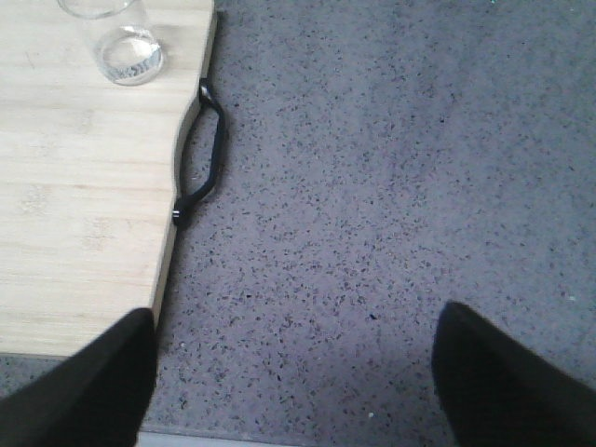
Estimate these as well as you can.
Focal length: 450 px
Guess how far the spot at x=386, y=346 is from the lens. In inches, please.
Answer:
The depth of the spot at x=386, y=346 is 9.9in.
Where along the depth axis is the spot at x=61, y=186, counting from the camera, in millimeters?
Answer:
From the lens, the spot at x=61, y=186 is about 281mm away.
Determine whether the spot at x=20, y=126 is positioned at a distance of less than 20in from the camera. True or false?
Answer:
True
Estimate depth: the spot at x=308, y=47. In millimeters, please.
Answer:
The spot at x=308, y=47 lies at roughly 360mm from the camera.
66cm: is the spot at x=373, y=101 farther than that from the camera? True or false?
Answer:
False
